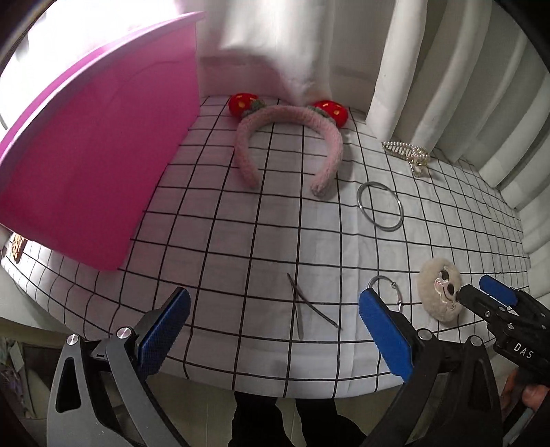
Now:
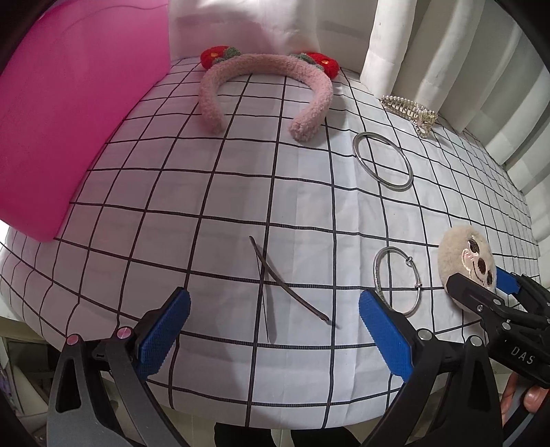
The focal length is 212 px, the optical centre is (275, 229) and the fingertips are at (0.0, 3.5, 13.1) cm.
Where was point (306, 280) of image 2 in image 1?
[322, 299]
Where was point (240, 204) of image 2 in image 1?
[277, 248]
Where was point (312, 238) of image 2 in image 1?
[326, 271]
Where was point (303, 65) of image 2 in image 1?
[318, 118]
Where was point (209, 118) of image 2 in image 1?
[249, 179]
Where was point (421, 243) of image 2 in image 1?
[405, 271]
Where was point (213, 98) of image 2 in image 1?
[249, 157]
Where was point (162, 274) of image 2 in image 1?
[225, 298]
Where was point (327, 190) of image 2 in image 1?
[337, 237]
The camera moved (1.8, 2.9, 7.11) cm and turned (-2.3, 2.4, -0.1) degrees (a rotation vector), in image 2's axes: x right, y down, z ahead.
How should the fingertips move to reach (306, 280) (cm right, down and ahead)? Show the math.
In image 1: (322, 299)
Lens distortion: too large to triangulate
Estimated depth ≈ 13.0 cm
Right of the camera = (x − centre x) × depth ÷ focal length = (306 − 275) × 13.0 ÷ 212 = 1.9 cm
Down from the camera = (y − centre y) × depth ÷ focal length = (280 − 229) × 13.0 ÷ 212 = 3.1 cm
From the fingertips = (right, down, depth) − fingertips = (1.9, 3.1, 13.0) − (0.0, 3.5, 13.1) = (1.9, -0.4, -0.1) cm
Would closing now pinch that exact spot? yes
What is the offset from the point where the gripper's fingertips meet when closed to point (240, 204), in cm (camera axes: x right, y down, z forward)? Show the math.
In image 1: (277, 248)
Lens distortion: small
Without the rotation = (277, 248) rotated by (2.3, -2.4, 0.1) degrees = (268, 239)
Disparity in y = 239 − 204 = 35 px
Pixels from centre = 239 − 229 = 10 px
Depth = (focal length × move down − pixels from centre × move ahead) ÷ disparity = (212 × 2.9 − 10 × 7.11) ÷ 35 = (614.8 − 71.1) ÷ 35 = 543.7 ÷ 35 = 15.5 cm
Right of the camera = (x − centre x) × depth ÷ focal length = (240 − 275) × 15.5 ÷ 212 = -2.6 cm
Down from the camera = (y − centre y) × depth ÷ focal length = (204 − 229) × 15.5 ÷ 212 = -1.8 cm
From the fingertips = (right, down, depth) − fingertips = (-2.6, -1.8, 15.5) − (0.0, 3.5, 13.1) = (-2.6, -5.3, 2.4) cm
Would closing now pinch that exact spot? no
